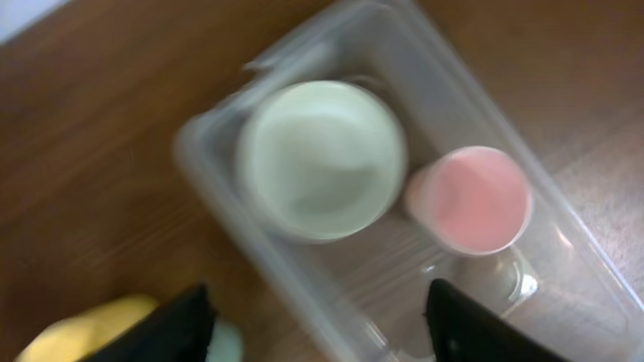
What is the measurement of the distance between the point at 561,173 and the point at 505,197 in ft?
0.464

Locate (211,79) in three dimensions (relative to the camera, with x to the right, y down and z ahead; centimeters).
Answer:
(-11.0, -10.0, 31.9)

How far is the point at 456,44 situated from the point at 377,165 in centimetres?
16.0

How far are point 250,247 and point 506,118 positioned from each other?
28.1 centimetres

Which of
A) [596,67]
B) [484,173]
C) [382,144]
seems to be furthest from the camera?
[596,67]

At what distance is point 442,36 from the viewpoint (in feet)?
1.037

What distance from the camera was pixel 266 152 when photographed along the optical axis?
0.247 meters

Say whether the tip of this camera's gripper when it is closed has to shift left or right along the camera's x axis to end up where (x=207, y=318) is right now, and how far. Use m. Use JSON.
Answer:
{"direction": "left", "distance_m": 0.034}

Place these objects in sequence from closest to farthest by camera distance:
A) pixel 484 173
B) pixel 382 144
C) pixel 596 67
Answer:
pixel 484 173
pixel 382 144
pixel 596 67

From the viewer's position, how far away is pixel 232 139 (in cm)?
31.2

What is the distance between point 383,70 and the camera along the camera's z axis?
1.039 feet

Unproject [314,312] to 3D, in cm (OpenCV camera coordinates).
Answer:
(-1.0, 12.8, 32.0)

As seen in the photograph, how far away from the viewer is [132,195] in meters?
0.321

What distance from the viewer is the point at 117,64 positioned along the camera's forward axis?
32.0 cm

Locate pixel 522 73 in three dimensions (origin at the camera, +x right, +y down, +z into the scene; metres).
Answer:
(0.194, -0.105, 0.316)

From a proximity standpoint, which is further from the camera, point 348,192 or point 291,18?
point 291,18

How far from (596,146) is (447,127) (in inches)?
5.81

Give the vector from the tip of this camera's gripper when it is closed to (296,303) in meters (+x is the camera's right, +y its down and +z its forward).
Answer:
(-0.026, 0.086, 0.225)

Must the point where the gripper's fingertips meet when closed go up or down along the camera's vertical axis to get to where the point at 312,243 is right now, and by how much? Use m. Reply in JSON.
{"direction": "down", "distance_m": 0.027}

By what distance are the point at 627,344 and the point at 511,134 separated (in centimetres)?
23.6

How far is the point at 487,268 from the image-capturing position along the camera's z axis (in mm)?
318

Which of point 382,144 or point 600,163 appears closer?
point 382,144

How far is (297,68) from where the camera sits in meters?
0.312

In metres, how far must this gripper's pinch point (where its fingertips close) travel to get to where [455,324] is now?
0.037

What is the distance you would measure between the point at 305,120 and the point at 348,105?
35mm

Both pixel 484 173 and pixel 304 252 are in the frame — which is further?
pixel 304 252

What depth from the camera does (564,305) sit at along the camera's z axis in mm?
318
